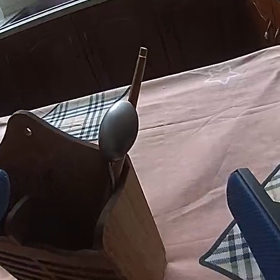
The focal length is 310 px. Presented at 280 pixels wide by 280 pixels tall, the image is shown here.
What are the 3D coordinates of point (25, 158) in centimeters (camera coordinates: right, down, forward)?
(-8.6, 1.6, 22.4)

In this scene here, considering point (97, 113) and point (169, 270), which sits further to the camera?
point (97, 113)

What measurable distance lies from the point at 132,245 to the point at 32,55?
4.447 feet

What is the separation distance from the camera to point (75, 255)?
0.185 meters

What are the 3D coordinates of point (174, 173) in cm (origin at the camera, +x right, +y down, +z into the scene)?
(4.0, 4.0, 36.1)

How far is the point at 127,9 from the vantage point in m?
1.206

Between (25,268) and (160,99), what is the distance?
1.100ft

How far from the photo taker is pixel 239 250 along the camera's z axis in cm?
25.9

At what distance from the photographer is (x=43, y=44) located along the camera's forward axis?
133.5 cm

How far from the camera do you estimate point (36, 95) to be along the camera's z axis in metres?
1.494

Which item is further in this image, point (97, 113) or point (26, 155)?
point (97, 113)

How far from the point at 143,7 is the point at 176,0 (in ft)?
0.463

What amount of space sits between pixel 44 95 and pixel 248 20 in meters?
1.024

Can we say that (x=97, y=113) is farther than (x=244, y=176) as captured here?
Yes

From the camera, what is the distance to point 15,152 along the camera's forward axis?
0.224 m

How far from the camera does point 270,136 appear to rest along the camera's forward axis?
1.149 feet

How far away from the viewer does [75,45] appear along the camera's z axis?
1.329 metres
